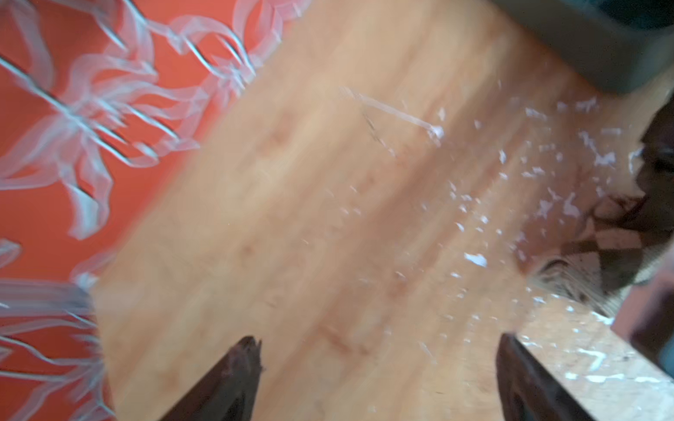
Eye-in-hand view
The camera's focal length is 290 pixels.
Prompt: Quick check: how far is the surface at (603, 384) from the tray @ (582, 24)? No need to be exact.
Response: About 263 mm.

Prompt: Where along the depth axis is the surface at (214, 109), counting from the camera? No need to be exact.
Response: The depth is 572 mm.

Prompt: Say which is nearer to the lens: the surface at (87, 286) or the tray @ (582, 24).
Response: Closer: the tray @ (582, 24)

